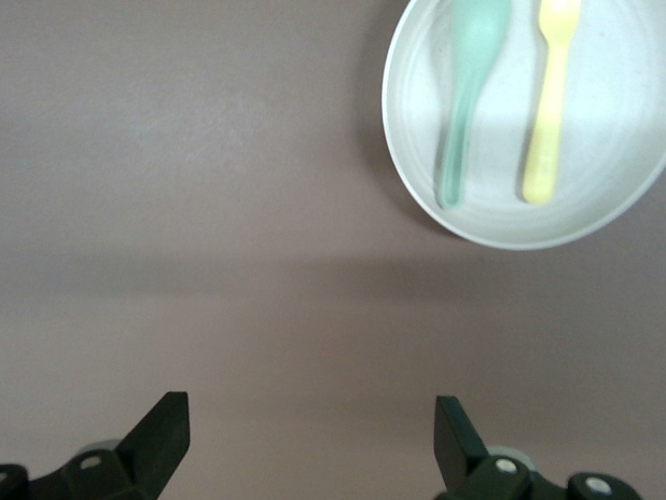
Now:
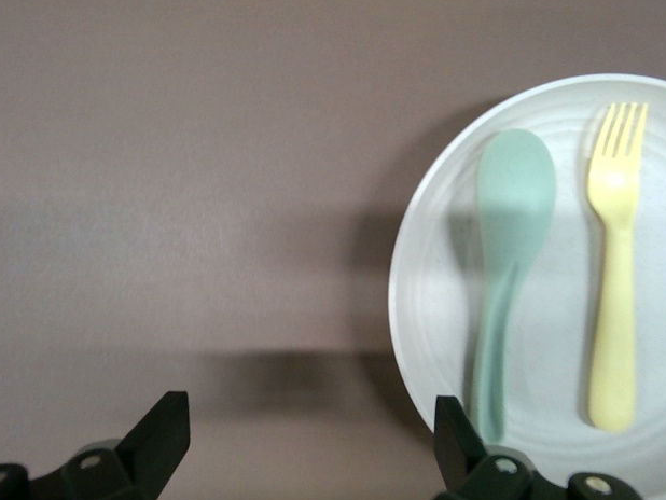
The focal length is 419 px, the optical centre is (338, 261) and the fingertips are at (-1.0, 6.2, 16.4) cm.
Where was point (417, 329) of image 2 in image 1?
[403, 127]
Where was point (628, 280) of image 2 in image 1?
[560, 91]
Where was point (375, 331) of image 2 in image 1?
[374, 133]
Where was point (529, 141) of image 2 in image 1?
out of view
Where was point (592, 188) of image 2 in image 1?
[541, 15]
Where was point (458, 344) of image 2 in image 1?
[432, 138]
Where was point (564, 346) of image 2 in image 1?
[509, 142]
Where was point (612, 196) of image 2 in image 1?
[556, 23]
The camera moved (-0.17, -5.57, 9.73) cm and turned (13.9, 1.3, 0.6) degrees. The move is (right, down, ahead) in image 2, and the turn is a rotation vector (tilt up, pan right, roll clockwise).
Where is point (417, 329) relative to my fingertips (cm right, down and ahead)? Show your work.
In image 1: (403, 127)
Lens distortion: small
With the camera's turn undone = (403, 127) rotated by (-13.9, -1.3, -0.6) degrees = (390, 233)
Parallax in y = 233 - 329 = -96 px
Pixels from centre = 233 - 261 = -28 px
Depth = (focal length * move down - pixels from centre * move ahead) / parallax = (419 * (-5.57) - (-28) * 9.73) / (-96) = (-2333.83 - (-272.44)) / (-96) = -2061.39 / (-96) = 21.5 cm
Right of the camera = (x - centre x) * depth / focal length = (417 - 338) * 21.5 / 419 = 4.1 cm
Down from the camera = (y - centre y) * depth / focal length = (329 - 261) * 21.5 / 419 = 3.5 cm
Offset = (right, down, depth) - fingertips = (4.1, 3.5, 21.5) - (-1.0, 6.2, 16.4) = (5.1, -2.7, 5.1) cm
Is that point where the fingertips would close? no
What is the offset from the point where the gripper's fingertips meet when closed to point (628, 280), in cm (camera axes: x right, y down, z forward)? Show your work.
In image 1: (560, 91)
Lens distortion: small
With the camera's turn undone = (560, 91) rotated by (-13.9, -1.3, -0.6) degrees = (533, 200)
Parallax in x = 533 - 628 = -95 px
Pixels from centre = 533 - 338 = 195 px
Depth = (focal length * move right - pixels from centre * move ahead) / parallax = (419 * (-0.17) - 195 * 9.73) / (-95) = (-71.23 - 1897.35) / (-95) = -1968.58 / (-95) = 20.7 cm
Right of the camera ≈ 14.5 cm
Down from the camera ≈ 1.0 cm
Offset = (right, down, depth) - fingertips = (14.5, 1.0, 20.7) - (-1.0, 6.2, 16.4) = (15.5, -5.2, 4.3) cm
Is that point where the fingertips would close? no
